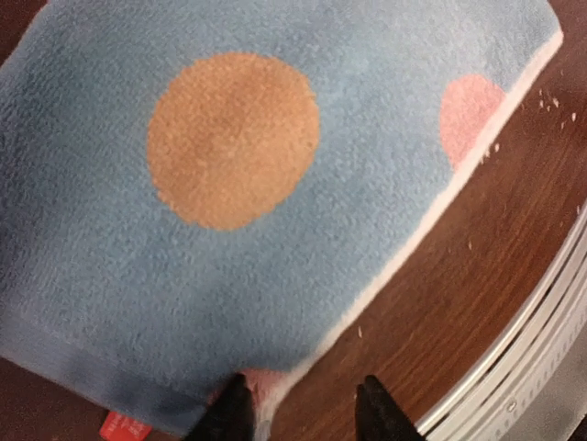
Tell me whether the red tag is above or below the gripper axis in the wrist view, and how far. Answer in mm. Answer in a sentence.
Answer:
Moving 19 mm down aligns it.
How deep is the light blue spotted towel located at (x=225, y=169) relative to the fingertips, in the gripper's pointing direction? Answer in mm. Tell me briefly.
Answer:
10 mm or so.
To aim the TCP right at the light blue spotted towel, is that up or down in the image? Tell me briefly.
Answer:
Needs to go up.
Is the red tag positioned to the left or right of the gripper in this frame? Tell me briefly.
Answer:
Looks like left.
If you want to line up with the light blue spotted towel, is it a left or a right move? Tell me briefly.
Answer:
Should be left.
